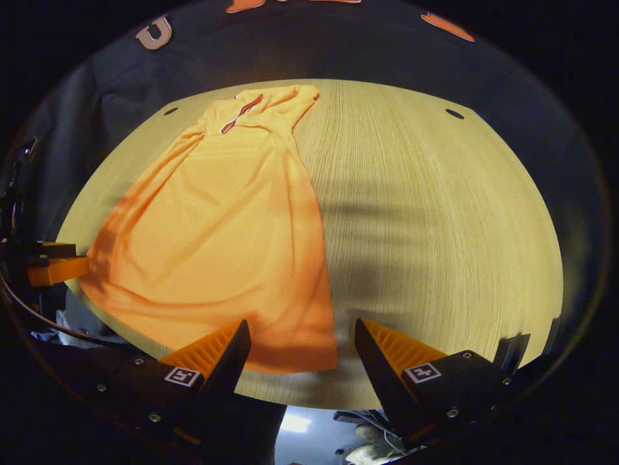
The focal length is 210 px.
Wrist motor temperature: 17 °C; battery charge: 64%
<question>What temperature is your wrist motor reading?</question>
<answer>17 °C</answer>
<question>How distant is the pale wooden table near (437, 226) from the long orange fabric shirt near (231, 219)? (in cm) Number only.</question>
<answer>21.2</answer>
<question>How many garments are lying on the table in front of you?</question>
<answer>There is one garment on the table.</answer>
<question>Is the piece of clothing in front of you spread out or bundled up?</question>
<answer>It is spread out, with some wrinkles.</answer>
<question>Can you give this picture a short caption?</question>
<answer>Orange garment on a wooden table</answer>
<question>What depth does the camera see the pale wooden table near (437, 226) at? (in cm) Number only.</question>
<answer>18.5</answer>
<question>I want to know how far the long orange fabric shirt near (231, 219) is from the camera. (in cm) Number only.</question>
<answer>19.8</answer>
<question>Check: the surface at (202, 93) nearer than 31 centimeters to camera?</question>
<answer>no</answer>
